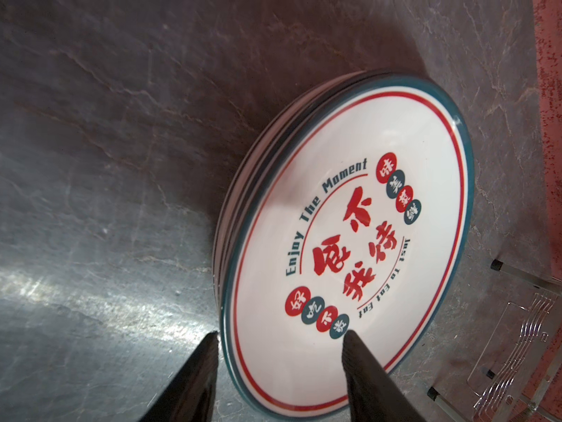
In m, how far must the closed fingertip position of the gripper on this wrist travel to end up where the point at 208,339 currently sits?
0.03

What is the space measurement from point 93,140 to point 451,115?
7.50 inches

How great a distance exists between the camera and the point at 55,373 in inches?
4.76

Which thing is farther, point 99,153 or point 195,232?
point 195,232

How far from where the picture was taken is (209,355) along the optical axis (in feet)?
0.27

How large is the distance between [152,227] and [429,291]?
0.698ft

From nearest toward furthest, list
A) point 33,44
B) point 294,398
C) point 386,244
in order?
point 33,44, point 294,398, point 386,244

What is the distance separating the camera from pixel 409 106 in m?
0.13

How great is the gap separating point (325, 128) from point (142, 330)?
143 mm

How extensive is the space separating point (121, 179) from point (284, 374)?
13.1 centimetres

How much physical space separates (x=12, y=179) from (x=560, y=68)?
1.683ft

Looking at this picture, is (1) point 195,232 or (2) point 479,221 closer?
(1) point 195,232

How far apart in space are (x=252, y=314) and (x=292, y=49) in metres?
0.13

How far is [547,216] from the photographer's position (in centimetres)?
45.7

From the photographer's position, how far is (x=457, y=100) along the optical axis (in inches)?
8.61

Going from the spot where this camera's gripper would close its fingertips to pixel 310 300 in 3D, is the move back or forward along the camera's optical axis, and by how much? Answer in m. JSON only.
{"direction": "forward", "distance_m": 0.052}

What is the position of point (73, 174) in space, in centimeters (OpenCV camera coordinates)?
(-9.0, -1.5, 10.2)

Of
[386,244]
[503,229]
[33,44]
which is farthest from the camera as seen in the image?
[503,229]

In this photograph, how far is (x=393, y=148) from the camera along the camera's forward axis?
143 millimetres

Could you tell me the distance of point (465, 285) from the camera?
35.4 cm

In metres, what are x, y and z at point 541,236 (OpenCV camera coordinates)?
(0.526, 0.048, 0.477)

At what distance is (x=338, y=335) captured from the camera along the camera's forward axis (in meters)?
0.17

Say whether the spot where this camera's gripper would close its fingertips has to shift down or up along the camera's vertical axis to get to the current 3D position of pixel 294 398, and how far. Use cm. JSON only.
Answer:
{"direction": "down", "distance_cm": 5.4}

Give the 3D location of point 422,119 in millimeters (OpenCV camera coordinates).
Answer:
(82, -50, 137)

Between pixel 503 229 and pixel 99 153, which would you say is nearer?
pixel 99 153

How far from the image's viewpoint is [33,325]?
0.364 feet

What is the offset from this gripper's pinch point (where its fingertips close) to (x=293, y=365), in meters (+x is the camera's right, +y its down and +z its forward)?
(0.007, 0.038, 0.049)
